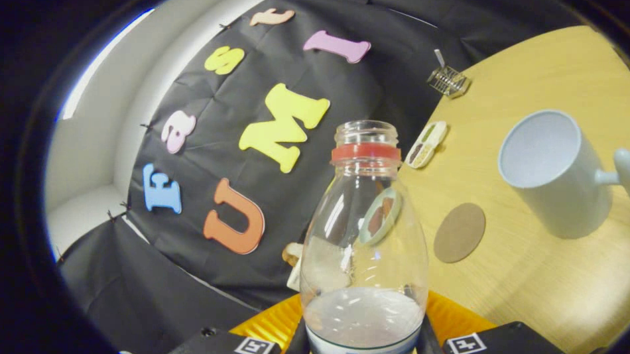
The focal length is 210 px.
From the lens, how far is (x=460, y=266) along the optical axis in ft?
0.575

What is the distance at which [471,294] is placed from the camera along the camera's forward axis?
0.129 m

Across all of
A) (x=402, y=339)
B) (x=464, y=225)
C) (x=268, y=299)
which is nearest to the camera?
(x=402, y=339)

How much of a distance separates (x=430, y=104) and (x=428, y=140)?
0.357 metres

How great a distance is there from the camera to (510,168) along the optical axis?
107mm

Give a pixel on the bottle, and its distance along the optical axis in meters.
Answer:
(364, 269), 0.073 meters

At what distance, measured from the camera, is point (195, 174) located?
0.887 meters

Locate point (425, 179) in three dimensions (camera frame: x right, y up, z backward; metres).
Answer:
(0.254, -0.002, -0.451)

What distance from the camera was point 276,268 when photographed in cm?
83.0

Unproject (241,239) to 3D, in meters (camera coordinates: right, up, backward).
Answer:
(-0.332, -0.295, -0.850)

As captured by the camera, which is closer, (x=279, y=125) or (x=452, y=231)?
(x=452, y=231)

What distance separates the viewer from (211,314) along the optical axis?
0.672 metres

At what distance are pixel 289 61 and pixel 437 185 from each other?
855 millimetres

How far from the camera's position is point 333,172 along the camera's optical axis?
81.5cm

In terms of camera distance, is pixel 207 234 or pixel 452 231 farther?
pixel 207 234

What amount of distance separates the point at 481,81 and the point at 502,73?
5.00 inches

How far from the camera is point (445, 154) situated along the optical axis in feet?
1.395

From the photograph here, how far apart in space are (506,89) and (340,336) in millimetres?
515

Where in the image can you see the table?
[547, 290]
